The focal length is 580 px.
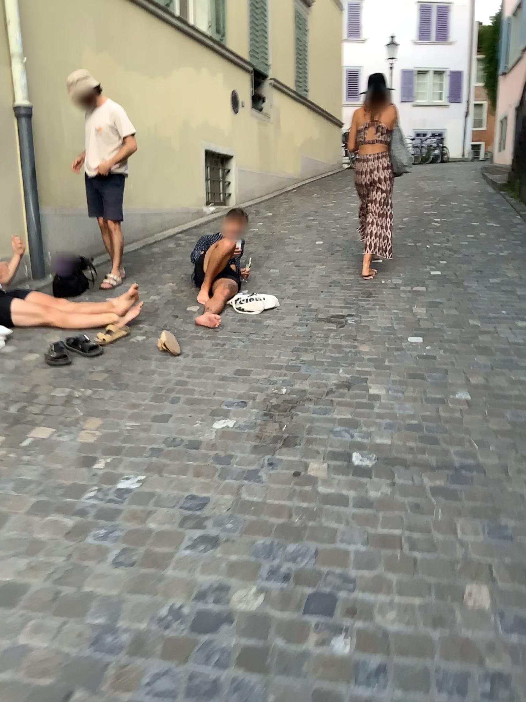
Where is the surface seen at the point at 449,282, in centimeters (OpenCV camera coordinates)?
(153, -50, 477)

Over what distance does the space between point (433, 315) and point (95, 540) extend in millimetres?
2873

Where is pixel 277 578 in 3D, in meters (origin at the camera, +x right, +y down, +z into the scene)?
(0.04, 0.70, 1.74)

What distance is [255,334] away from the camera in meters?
3.76

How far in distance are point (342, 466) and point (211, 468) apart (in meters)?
0.52

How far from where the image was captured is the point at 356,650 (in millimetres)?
1493

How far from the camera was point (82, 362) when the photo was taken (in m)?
3.34

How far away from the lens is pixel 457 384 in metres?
3.01

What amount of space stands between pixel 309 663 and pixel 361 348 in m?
2.24

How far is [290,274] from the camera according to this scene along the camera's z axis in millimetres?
4867

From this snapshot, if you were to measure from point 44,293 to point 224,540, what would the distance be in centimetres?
297

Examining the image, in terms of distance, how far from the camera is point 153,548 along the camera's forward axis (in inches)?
73.3

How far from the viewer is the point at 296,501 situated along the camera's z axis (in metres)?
2.10

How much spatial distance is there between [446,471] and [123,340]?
221 cm

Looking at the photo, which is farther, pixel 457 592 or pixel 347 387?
pixel 347 387

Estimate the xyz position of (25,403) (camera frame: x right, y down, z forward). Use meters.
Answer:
(-1.15, 0.29, 2.83)

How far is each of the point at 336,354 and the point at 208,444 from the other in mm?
1225

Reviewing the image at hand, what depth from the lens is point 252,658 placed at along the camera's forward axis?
4.83 feet

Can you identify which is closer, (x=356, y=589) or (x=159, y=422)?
(x=356, y=589)

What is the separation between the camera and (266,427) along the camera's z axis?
2.60 metres

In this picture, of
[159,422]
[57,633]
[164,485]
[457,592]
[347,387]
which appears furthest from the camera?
[347,387]

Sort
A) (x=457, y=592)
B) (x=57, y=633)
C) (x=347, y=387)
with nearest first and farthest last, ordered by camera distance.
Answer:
1. (x=57, y=633)
2. (x=457, y=592)
3. (x=347, y=387)

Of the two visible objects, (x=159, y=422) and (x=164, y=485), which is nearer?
(x=164, y=485)
